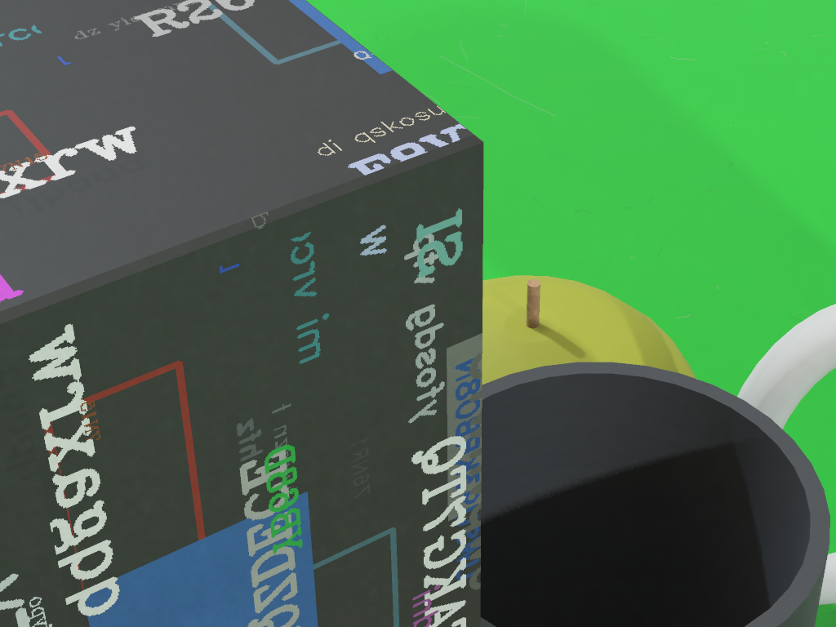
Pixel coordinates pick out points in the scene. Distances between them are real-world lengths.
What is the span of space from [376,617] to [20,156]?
0.08 meters

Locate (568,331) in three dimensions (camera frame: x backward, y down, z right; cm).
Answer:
(-34.6, 0.4, 2.9)

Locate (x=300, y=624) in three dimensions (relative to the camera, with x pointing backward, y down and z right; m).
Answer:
(-0.219, 0.038, -0.014)

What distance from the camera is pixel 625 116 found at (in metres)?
0.54

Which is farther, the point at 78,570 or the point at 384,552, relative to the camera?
the point at 384,552

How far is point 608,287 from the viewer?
0.47m

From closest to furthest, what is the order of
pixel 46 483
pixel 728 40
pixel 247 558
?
pixel 46 483 → pixel 247 558 → pixel 728 40

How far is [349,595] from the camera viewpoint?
0.22 meters

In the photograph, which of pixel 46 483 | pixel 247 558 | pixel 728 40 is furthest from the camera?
pixel 728 40

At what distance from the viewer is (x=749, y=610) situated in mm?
312

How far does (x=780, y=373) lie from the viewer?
31.1cm

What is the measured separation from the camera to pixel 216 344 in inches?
7.32

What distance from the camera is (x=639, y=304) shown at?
18.32 inches

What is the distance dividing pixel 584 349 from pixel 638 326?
18 mm

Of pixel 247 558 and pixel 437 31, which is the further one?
pixel 437 31

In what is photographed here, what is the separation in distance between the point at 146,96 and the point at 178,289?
1.19 inches

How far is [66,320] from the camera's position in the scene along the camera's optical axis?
0.17 metres

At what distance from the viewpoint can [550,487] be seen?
0.32m

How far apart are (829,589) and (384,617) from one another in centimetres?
14.9

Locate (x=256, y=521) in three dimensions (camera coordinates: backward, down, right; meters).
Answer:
(-0.204, 0.024, -0.018)

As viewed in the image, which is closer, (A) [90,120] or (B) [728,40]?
(A) [90,120]

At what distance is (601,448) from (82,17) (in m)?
0.14

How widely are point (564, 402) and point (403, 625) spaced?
0.08m
